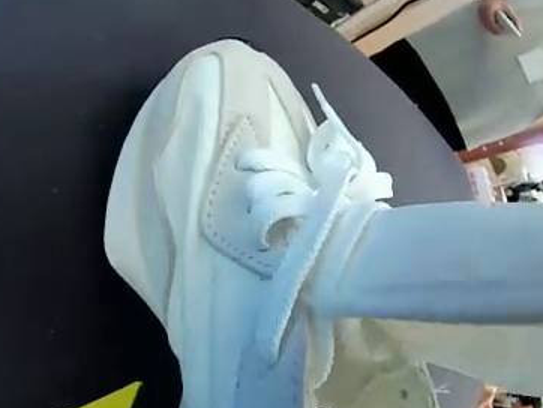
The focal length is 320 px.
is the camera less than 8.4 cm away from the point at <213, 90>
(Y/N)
N

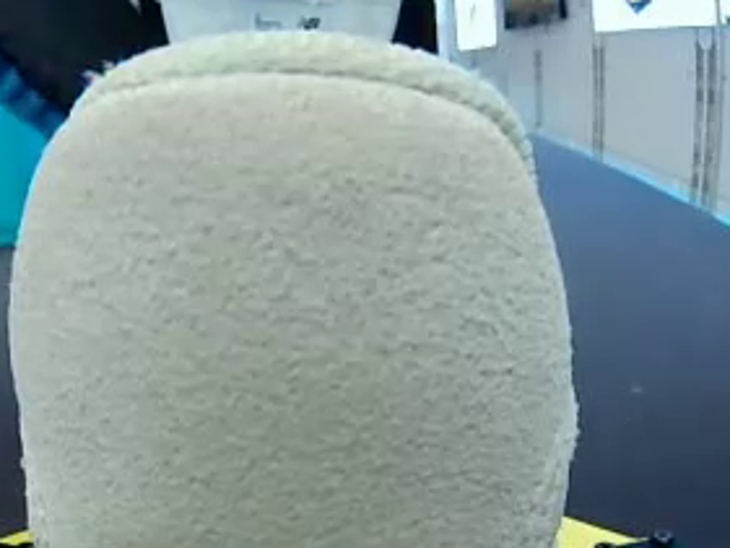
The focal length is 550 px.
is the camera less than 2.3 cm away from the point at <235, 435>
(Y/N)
N

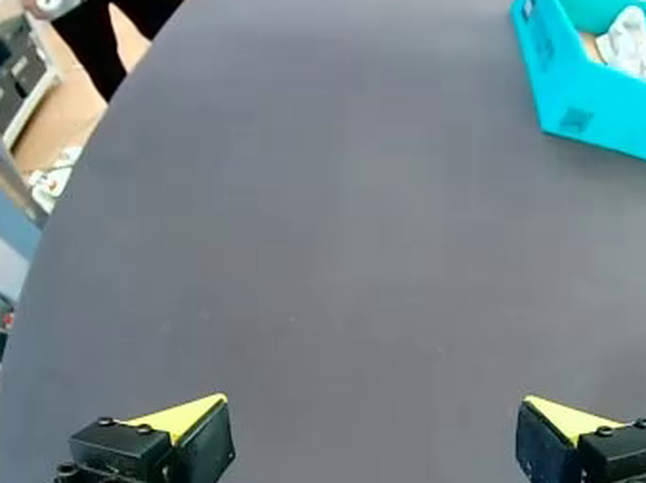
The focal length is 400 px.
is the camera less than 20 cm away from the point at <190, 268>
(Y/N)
N

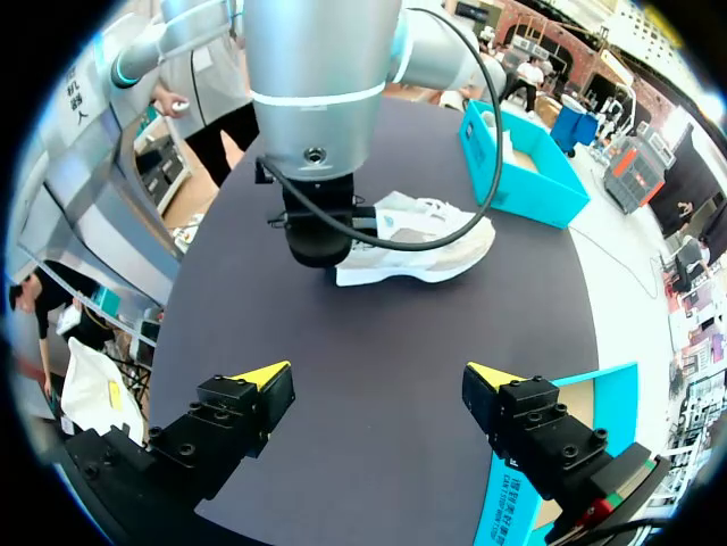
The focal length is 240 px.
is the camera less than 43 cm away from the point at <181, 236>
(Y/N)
N

